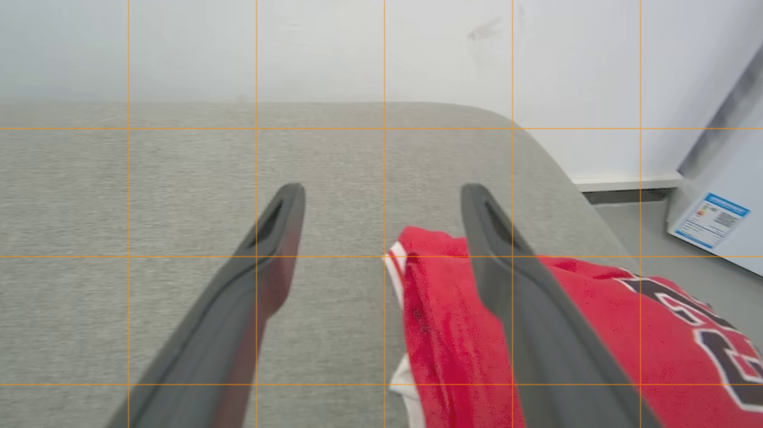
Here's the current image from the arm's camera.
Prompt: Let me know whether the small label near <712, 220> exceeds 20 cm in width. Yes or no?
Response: no

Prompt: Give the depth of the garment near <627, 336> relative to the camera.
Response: 19.1 cm

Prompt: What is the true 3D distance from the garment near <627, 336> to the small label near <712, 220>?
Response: 74.3 cm

